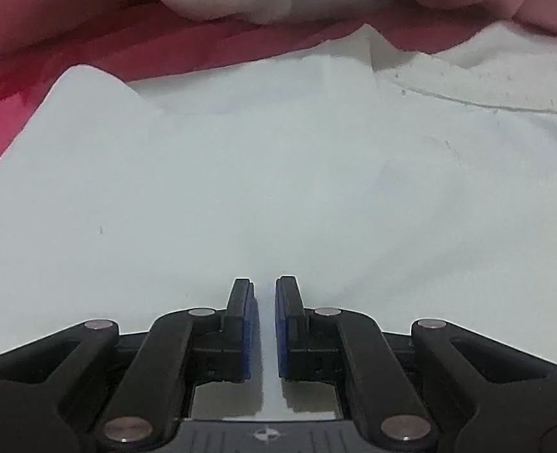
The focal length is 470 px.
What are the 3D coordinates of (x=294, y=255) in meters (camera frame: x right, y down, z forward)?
(0.005, 0.010, 0.156)

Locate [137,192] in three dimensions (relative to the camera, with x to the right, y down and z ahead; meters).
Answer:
(-0.058, -0.013, 0.189)

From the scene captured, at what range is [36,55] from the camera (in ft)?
1.070

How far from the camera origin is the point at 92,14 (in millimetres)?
330

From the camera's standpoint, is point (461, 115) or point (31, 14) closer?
point (461, 115)

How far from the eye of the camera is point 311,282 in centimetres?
14.8

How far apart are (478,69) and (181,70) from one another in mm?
166

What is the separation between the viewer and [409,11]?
245 mm

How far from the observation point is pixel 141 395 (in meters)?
0.066

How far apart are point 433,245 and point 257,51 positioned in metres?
0.164

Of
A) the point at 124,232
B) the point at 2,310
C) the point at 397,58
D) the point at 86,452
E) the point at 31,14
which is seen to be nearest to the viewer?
the point at 86,452

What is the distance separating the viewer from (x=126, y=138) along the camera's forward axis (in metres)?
0.213

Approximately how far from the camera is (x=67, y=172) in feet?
0.657

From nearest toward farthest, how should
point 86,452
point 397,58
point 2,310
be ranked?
1. point 86,452
2. point 2,310
3. point 397,58

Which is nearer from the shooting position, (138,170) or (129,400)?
(129,400)

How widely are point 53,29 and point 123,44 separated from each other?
0.257ft

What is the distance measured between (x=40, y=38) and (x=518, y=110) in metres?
0.346

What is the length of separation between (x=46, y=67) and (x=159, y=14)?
94mm

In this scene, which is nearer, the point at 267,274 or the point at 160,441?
the point at 160,441

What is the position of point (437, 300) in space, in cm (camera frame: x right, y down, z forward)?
(4.7, 2.3, 13.6)

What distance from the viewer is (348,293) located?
0.471 ft

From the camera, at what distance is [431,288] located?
0.139 metres

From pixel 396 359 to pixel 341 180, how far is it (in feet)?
0.351
